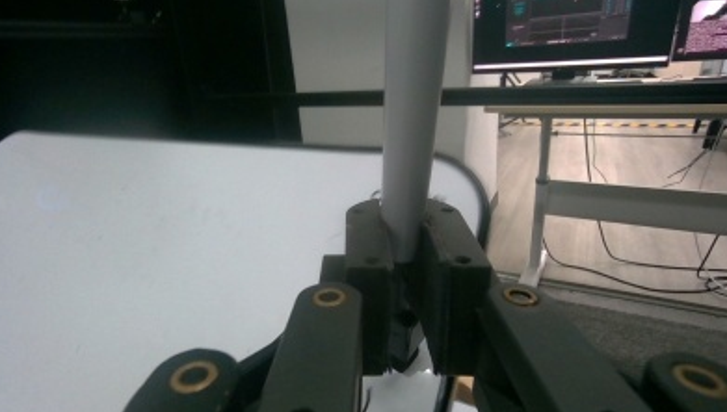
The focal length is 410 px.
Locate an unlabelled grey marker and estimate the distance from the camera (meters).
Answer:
(415,101), 0.077 meters

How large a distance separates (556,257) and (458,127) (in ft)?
2.491

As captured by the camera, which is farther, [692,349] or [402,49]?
[692,349]

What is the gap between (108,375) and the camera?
166 mm

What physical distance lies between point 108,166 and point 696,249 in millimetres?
2237

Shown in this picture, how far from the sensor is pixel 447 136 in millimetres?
1614

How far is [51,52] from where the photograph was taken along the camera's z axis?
104.3 cm

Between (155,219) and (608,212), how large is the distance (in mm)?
1645

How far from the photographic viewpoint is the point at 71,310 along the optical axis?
19.5 cm

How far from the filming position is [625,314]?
1.428 m

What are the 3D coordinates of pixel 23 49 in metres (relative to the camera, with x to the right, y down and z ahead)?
(-0.837, -0.387, 0.992)

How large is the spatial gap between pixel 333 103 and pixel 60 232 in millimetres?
945

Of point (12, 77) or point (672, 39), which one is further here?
point (672, 39)

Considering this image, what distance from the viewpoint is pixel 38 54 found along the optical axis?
1020 mm

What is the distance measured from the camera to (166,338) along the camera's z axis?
165 mm

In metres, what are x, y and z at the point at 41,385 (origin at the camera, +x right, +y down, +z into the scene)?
(-0.143, 0.080, 0.177)

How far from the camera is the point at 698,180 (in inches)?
84.99

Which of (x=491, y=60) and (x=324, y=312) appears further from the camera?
(x=491, y=60)
